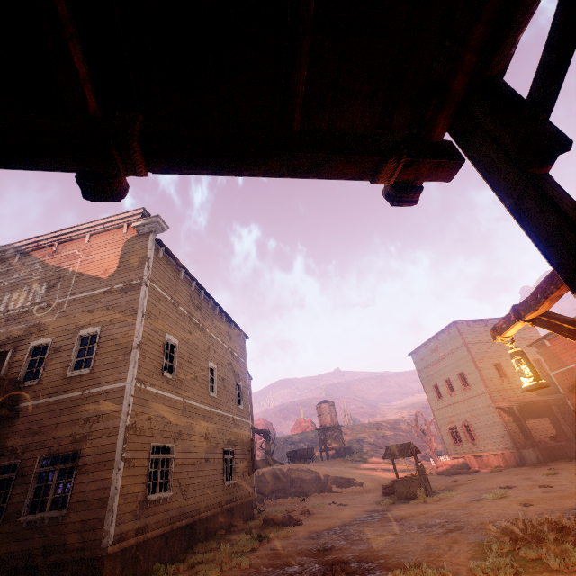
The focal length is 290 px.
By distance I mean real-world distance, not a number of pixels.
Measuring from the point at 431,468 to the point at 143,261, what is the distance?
3561 cm

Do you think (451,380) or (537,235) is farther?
(451,380)

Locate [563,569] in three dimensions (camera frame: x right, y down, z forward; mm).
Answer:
(4501, 4589, 4699)

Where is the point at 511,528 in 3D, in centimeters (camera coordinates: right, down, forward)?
(447, 481, 575)

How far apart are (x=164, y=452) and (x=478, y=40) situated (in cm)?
1253

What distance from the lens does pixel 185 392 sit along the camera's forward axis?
1222 centimetres

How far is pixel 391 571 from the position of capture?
5.64m

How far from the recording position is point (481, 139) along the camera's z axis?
1.52 metres

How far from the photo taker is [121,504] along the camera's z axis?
7758mm

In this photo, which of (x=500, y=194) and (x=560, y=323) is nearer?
(x=500, y=194)

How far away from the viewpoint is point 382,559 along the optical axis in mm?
6656

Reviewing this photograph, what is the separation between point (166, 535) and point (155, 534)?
1.00 meters

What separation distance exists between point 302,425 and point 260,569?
53.7 m

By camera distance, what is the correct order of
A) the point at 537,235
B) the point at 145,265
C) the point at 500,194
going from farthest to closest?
the point at 145,265 → the point at 500,194 → the point at 537,235

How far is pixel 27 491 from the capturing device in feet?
26.7

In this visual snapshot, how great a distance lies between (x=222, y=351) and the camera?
17.3m

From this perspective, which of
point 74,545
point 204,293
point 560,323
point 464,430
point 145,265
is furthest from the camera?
point 464,430

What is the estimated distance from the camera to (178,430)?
11.1m

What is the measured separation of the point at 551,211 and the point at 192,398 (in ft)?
44.6

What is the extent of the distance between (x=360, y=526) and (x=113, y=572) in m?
7.57

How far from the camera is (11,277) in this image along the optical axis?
43.0 ft

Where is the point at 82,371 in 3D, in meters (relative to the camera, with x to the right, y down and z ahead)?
(-6.93, 2.81, 9.71)

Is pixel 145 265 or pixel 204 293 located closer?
pixel 145 265
